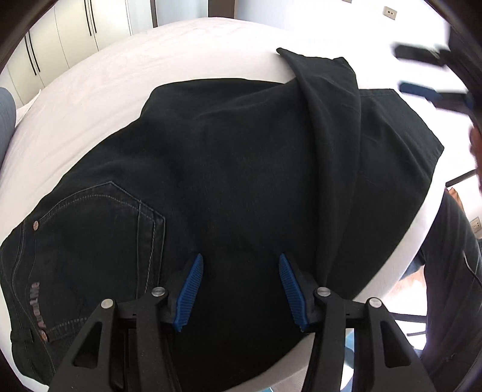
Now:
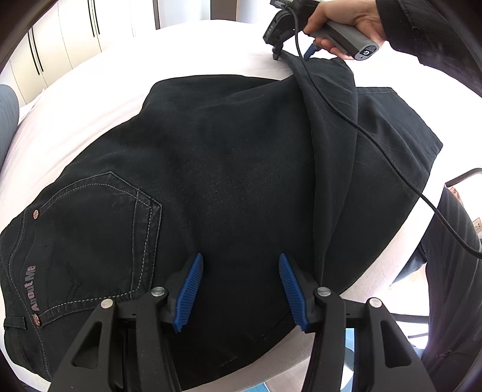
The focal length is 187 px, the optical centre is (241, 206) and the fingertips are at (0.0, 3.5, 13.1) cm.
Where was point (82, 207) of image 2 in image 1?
[81, 218]
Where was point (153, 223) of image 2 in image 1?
[158, 237]
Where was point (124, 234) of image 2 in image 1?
[128, 248]
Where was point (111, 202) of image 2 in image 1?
[113, 215]
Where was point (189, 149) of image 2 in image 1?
[191, 159]
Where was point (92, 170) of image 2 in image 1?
[91, 180]
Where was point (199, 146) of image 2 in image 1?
[201, 155]
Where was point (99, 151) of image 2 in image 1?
[97, 160]
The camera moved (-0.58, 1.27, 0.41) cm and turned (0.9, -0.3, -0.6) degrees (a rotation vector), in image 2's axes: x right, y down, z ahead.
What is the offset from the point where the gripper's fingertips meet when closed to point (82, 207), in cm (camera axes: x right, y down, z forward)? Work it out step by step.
Same point in image 1: (81, 218)
Lens distortion: too large to triangulate
Depth ~ 14.2 cm
Right of the camera ~ -16.4 cm
Down from the camera ~ 0.0 cm
From the fingertips = (right, down, depth) - fingertips = (-16.4, 0.0, 14.2) - (0.0, 3.5, 13.1) = (-16.4, -3.5, 1.1) cm
Between the fingers? no
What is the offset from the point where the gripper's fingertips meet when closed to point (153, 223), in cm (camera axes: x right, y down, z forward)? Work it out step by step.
Same point in image 1: (158, 237)
Lens distortion: small
Without the rotation = (158, 237) rotated by (-0.9, 0.3, 0.6) degrees = (159, 239)
Disparity in y = 239 - 223 = 16 px
Pixels from centre = 239 - 206 = 33 px
Depth = (focal length * move down - pixels from centre * move ahead) / disparity = (187 * 1.27 - 33 * 0.41) / 16 = (237.49 - 13.53) / 16 = 223.96 / 16 = 14.0 cm
Right of the camera ~ -7.1 cm
Down from the camera ~ 1.4 cm
From the fingertips = (right, down, depth) - fingertips = (-7.1, 1.4, 14.0) - (0.0, 3.5, 13.1) = (-7.1, -2.1, 0.9) cm
Between the fingers? no
